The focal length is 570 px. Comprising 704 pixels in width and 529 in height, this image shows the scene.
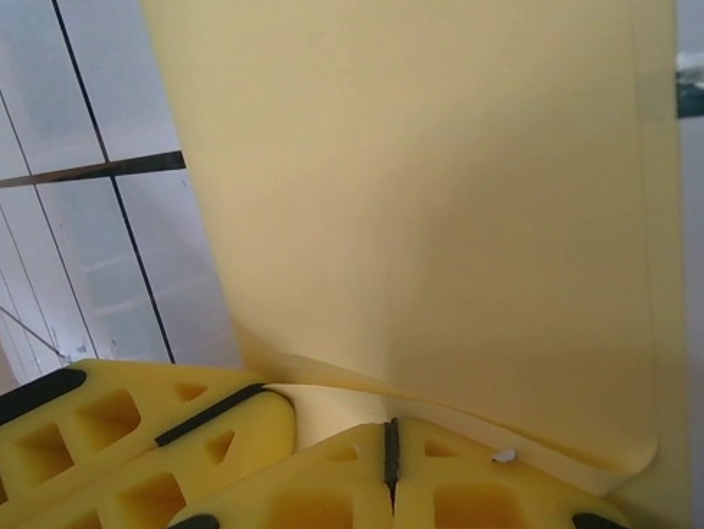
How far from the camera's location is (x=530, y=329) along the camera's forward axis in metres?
0.067

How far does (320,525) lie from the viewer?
0.073 metres

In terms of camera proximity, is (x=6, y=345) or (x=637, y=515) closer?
(x=637, y=515)

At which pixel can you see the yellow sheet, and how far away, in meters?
(425, 137), 0.069 meters

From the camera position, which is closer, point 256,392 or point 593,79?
point 593,79

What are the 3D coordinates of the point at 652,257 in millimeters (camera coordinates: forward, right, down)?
(53, 29, -1)

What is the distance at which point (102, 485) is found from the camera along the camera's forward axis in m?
0.100

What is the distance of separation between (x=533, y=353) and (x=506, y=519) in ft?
0.069

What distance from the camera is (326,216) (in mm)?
90

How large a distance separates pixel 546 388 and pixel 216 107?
0.244ft

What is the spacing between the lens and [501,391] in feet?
0.244

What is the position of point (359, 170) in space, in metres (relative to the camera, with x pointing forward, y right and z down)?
(0.081, 0.001, -0.013)

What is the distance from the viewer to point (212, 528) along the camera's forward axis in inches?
2.47

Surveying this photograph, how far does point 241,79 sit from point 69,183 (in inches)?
5.03

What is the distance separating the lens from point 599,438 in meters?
0.065

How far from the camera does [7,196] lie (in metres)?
0.292

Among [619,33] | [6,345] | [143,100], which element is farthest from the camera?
[6,345]
